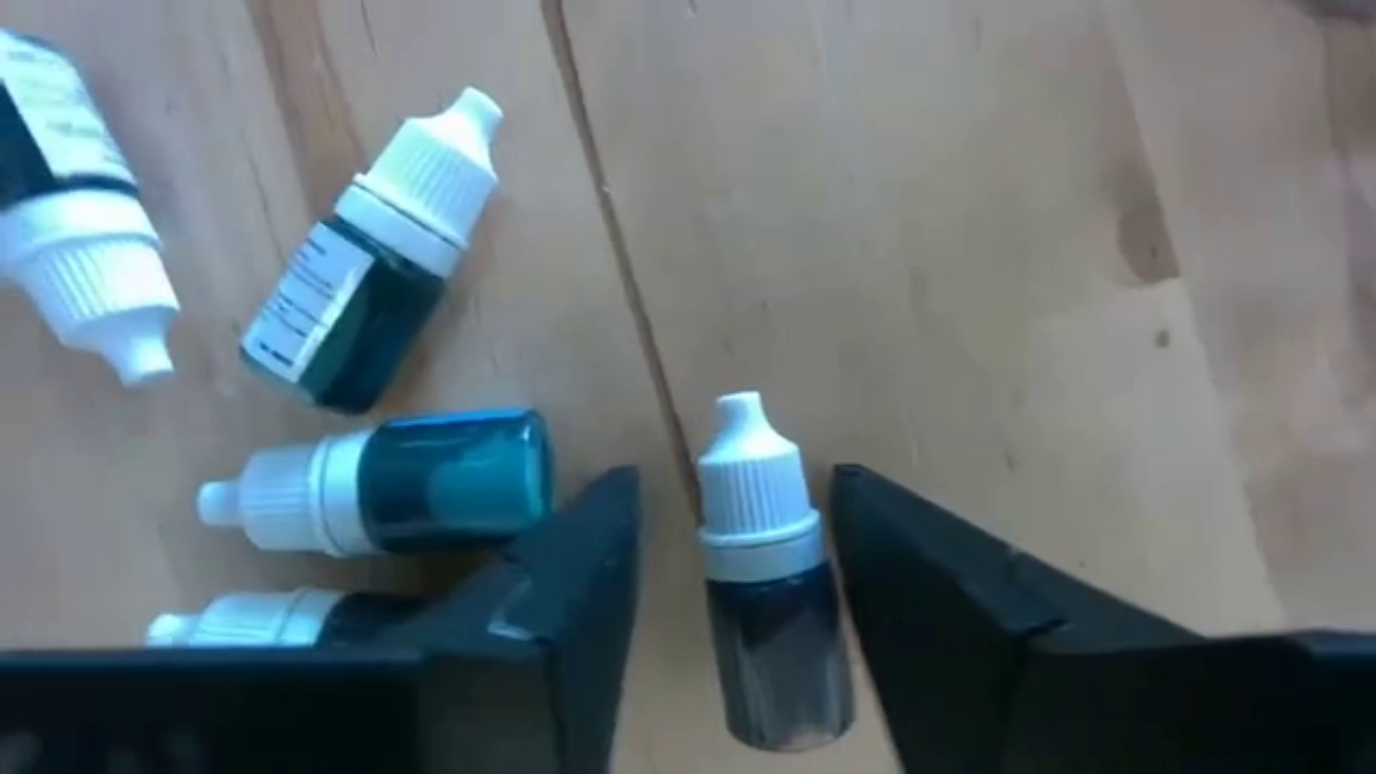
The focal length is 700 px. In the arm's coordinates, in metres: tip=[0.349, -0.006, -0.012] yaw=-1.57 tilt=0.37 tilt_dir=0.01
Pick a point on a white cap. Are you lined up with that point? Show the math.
White cap: at (78, 237)
Where the gripper would land: (752, 506)
Gap right in the picture: about -0.090 m
Gap up in the picture: about 0.037 m
Picture right, in the arm's axes = (cos(yaw), sin(yaw)) = (cos(-1.57), sin(-1.57)) = (0.001, -1.000)
Picture up, in the arm's axes = (-sin(yaw), cos(yaw)) = (1.000, 0.001)
Move = gap right * picture right + gap up * picture up = -0.090 * (0.001, -1.000) + 0.037 * (1.000, 0.001) = (0.037, 0.090) m
Target = tip + move = (0.349, -0.006) + (0.037, 0.090) = (0.386, 0.084) m
Length of the move = sqrt(0.037^2 + 0.090^2) = 0.097 m
Lined up (within 0.02 m)? 0.097 >= 0.02, so no
